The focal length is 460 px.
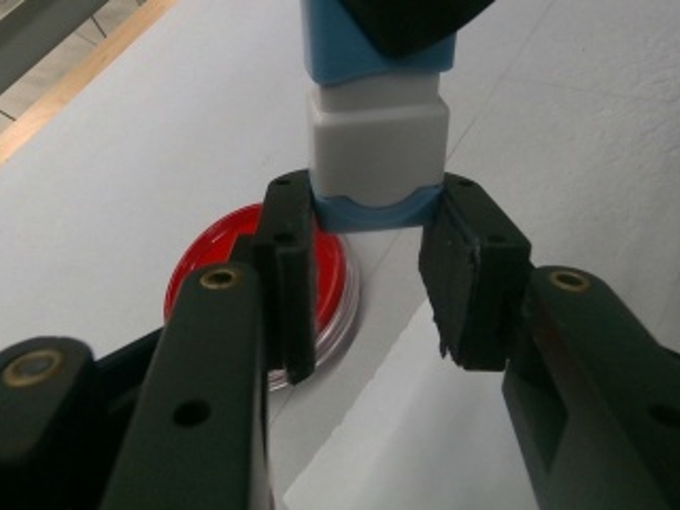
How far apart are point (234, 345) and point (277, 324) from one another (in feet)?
0.075

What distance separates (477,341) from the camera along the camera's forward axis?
90 millimetres

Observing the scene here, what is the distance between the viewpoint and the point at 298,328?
86 millimetres

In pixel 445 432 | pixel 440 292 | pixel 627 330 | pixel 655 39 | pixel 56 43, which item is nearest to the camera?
pixel 627 330

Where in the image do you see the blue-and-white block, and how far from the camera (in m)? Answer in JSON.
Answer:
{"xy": [377, 139], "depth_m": 0.099}

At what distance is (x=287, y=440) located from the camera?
157 mm

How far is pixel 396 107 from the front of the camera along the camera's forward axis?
0.096 meters

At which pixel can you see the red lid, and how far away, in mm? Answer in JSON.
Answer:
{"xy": [211, 245], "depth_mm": 198}

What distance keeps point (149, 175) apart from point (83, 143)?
8.1 centimetres

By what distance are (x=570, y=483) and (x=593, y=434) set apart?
11 mm

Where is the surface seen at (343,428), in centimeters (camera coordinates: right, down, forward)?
(0.1, 5.8, 15.3)

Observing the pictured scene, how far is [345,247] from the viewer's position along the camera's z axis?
177mm

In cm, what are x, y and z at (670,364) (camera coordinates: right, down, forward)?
(4.4, 1.4, 6.1)

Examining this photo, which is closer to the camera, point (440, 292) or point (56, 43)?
point (440, 292)

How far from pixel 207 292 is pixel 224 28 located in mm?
310

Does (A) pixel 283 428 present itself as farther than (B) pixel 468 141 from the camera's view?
No

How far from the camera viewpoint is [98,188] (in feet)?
0.892

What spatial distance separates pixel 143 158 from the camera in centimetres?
27.4

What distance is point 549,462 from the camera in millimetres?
70
